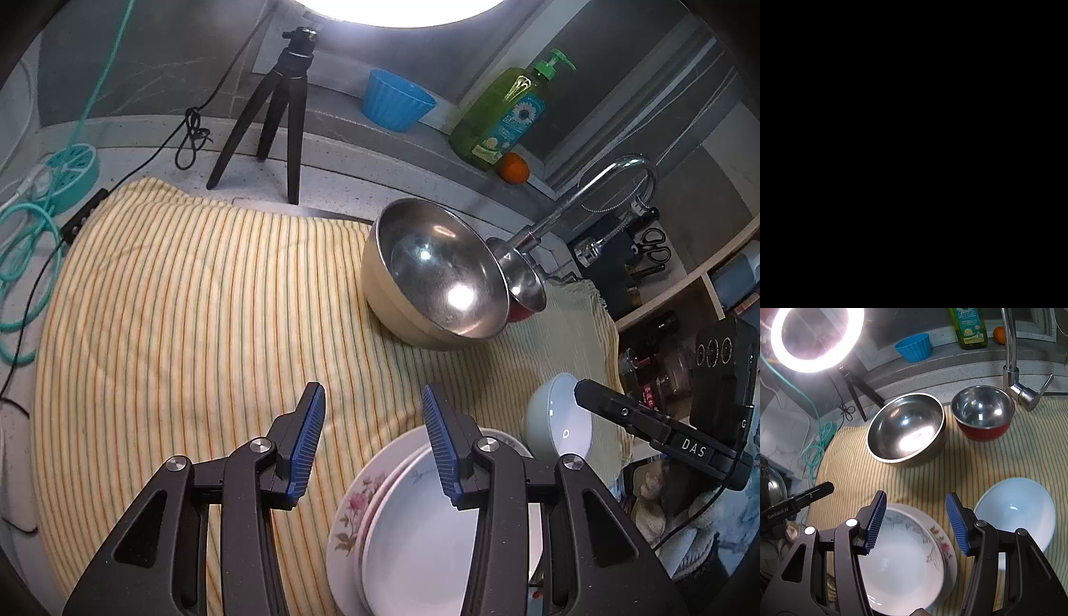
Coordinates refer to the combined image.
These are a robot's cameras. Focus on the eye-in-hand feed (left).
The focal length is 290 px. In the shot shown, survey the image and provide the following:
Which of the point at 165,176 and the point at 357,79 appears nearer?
the point at 165,176

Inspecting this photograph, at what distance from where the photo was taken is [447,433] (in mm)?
86

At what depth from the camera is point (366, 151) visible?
383 millimetres

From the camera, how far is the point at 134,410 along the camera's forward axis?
0.456 feet

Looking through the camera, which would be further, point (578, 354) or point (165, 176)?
point (578, 354)

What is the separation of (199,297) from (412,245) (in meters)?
0.20

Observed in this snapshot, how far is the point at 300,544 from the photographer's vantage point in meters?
0.15

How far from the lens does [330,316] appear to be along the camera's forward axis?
0.24 meters

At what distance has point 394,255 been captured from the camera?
256 mm

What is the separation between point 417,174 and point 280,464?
1.498 ft

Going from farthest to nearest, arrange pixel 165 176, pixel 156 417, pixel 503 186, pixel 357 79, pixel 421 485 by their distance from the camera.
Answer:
pixel 503 186 > pixel 357 79 > pixel 165 176 > pixel 421 485 > pixel 156 417

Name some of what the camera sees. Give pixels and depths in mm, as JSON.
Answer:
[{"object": "pale blue bowl", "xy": [560, 426], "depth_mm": 289}, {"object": "stacked plates", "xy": [418, 536], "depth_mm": 171}]

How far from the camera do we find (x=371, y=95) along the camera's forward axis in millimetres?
333

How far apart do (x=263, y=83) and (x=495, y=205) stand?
469 mm

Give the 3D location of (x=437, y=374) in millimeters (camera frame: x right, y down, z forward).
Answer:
(59, 57, 268)

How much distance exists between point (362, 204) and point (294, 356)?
26.5 cm

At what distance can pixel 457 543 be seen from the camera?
0.18m

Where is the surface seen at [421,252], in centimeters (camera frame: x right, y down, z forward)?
(4.6, -6.2, 28.1)
